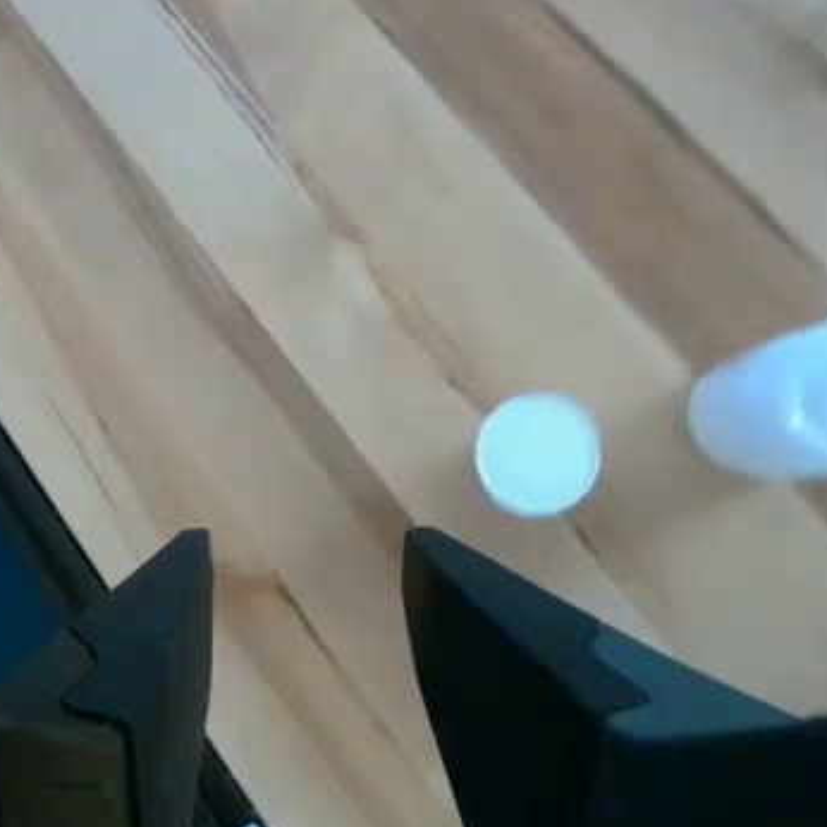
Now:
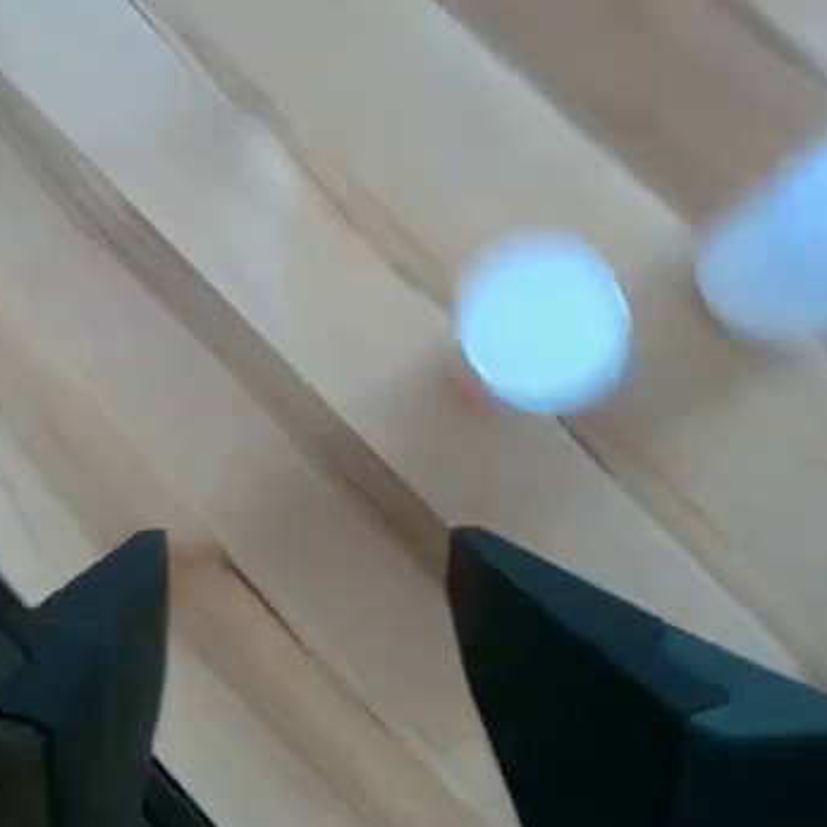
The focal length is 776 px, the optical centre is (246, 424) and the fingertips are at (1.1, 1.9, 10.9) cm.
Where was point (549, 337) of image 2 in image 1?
[537, 463]
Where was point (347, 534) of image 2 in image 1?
[380, 579]
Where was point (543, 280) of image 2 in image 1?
[536, 423]
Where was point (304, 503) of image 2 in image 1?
[348, 549]
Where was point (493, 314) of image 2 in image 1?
[497, 440]
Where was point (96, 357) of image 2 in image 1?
[196, 412]
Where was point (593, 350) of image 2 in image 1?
[571, 477]
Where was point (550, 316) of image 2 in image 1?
[541, 451]
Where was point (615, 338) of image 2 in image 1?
[588, 470]
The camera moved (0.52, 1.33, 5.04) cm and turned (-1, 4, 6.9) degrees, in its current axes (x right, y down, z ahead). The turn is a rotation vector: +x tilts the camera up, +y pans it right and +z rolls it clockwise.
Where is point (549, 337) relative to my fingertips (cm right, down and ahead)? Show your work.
Match in image 1: (537, 463)
Lens distortion: small
Corrected for the turn = (537, 463) rotated by (1, -4, -6.9) degrees = (478, 418)
Parallax in y = 418 - 337 = 81 px
Pixels from centre = 418 - 424 = -6 px
Depth = (focal length * move down - pixels from centre * move ahead) / parallax = (776 * 1.33 - (-6) * 5.04) / 81 = (1032.08 - (-30.24)) / 81 = 1062.32 / 81 = 13.1 cm
Right of the camera = (x - centre x) * depth / focal length = (549 - 246) * 13.1 / 776 = 5.1 cm
Down from the camera = (y - centre y) * depth / focal length = (337 - 424) * 13.1 / 776 = -1.5 cm
Offset = (right, down, depth) - fingertips = (5.1, -1.5, 13.1) - (1.1, 1.9, 10.9) = (4.0, -3.4, 2.2) cm
Would closing now pinch that exact spot? no
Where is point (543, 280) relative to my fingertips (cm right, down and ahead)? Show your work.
Match in image 1: (536, 423)
Lens distortion: small
Corrected for the turn = (536, 423) rotated by (1, -4, -6.9) degrees = (473, 379)
Parallax in y = 379 - 280 = 99 px
Pixels from centre = 379 - 424 = -45 px
Depth = (focal length * move down - pixels from centre * move ahead) / parallax = (776 * 1.33 - (-45) * 5.04) / 99 = (1032.08 - (-226.8)) / 99 = 1258.88 / 99 = 12.7 cm
Right of the camera = (x - centre x) * depth / focal length = (543 - 246) * 12.7 / 776 = 4.9 cm
Down from the camera = (y - centre y) * depth / focal length = (280 - 424) * 12.7 / 776 = -2.4 cm
Offset = (right, down, depth) - fingertips = (4.9, -2.4, 12.7) - (1.1, 1.9, 10.9) = (3.8, -4.3, 1.8) cm
Would closing now pinch that exact spot? no
